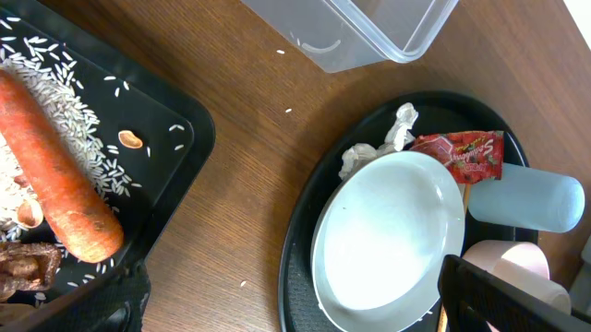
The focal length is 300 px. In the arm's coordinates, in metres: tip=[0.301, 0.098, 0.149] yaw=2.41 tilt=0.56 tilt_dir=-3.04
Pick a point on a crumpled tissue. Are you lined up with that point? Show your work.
Crumpled tissue: at (399, 135)
Spot straight below the gripper: (217, 197)
Offset right in the image: about 0.159 m
Offset up in the image: about 0.054 m
Image right, in the arm's axes = (cos(yaw), sin(yaw)) = (cos(2.41), sin(2.41)) = (-0.744, 0.668)
Image up, in the arm's axes = (-sin(yaw), cos(yaw)) = (-0.668, -0.744)
Move = offset right * image right + offset up * image up = 0.159 * (-0.744, 0.668) + 0.054 * (-0.668, -0.744) = (-0.154, 0.066) m
New position = tip + move = (0.301, 0.098) + (-0.154, 0.066) = (0.147, 0.164) m
Distance to move = sqrt((-0.154)^2 + 0.066^2) = 0.168 m
Lined up (within 0.02 m)? 0.168 >= 0.02, so no
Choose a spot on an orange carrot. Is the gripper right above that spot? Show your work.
Orange carrot: at (60, 171)
Spot straight below the gripper: (217, 197)
Offset right in the image: about -0.097 m
Offset up in the image: about 0.024 m
Image right, in the arm's axes = (cos(yaw), sin(yaw)) = (cos(2.41), sin(2.41)) = (-0.744, 0.668)
Image up, in the arm's axes = (-sin(yaw), cos(yaw)) = (-0.668, -0.744)
Move = offset right * image right + offset up * image up = -0.097 * (-0.744, 0.668) + 0.024 * (-0.668, -0.744) = (0.056, -0.083) m
New position = tip + move = (0.301, 0.098) + (0.056, -0.083) = (0.357, 0.015) m
Distance to move = sqrt(0.056^2 + (-0.083)^2) = 0.100 m
Lined up (within 0.02 m)? 0.100 >= 0.02, so no
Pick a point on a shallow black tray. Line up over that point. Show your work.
Shallow black tray: at (168, 173)
Spot straight below the gripper: (217, 197)
Offset right in the image: about -0.036 m
Offset up in the image: about 0.020 m
Image right, in the arm's axes = (cos(yaw), sin(yaw)) = (cos(2.41), sin(2.41)) = (-0.744, 0.668)
Image up, in the arm's axes = (-sin(yaw), cos(yaw)) = (-0.668, -0.744)
Move = offset right * image right + offset up * image up = -0.036 * (-0.744, 0.668) + 0.020 * (-0.668, -0.744) = (0.013, -0.039) m
New position = tip + move = (0.301, 0.098) + (0.013, -0.039) = (0.314, 0.059) m
Distance to move = sqrt(0.013^2 + (-0.039)^2) = 0.041 m
Already lined up (within 0.02 m)? 0.041 >= 0.02, so no
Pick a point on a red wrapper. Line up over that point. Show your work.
Red wrapper: at (464, 154)
Spot straight below the gripper: (217, 197)
Offset right in the image: about 0.259 m
Offset up in the image: about 0.036 m
Image right, in the arm's axes = (cos(yaw), sin(yaw)) = (cos(2.41), sin(2.41)) = (-0.744, 0.668)
Image up, in the arm's axes = (-sin(yaw), cos(yaw)) = (-0.668, -0.744)
Move = offset right * image right + offset up * image up = 0.259 * (-0.744, 0.668) + 0.036 * (-0.668, -0.744) = (-0.217, 0.146) m
New position = tip + move = (0.301, 0.098) + (-0.217, 0.146) = (0.084, 0.244) m
Distance to move = sqrt((-0.217)^2 + 0.146^2) = 0.262 m
Already lined up (within 0.02 m)? 0.262 >= 0.02, so no
